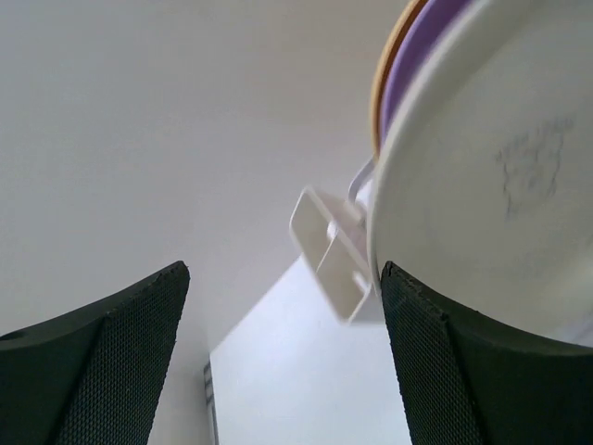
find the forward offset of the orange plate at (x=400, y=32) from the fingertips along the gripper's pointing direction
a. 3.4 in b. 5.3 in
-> b.
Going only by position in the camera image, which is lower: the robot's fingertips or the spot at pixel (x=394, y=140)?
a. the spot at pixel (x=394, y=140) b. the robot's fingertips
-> b.
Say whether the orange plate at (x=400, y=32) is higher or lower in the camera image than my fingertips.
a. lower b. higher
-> b.
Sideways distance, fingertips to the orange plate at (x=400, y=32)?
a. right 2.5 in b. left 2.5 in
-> a.
